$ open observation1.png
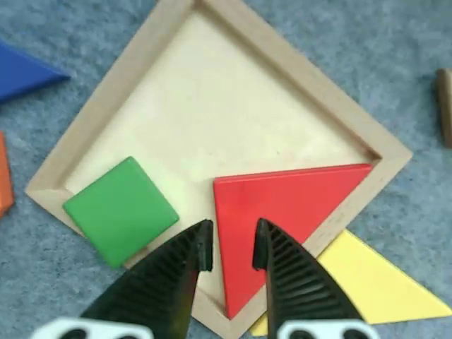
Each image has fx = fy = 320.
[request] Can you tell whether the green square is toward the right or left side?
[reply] left
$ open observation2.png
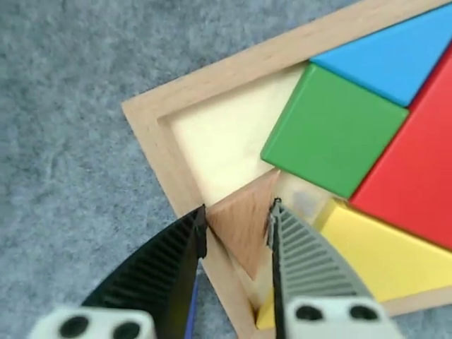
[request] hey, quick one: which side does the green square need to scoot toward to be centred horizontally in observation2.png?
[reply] left
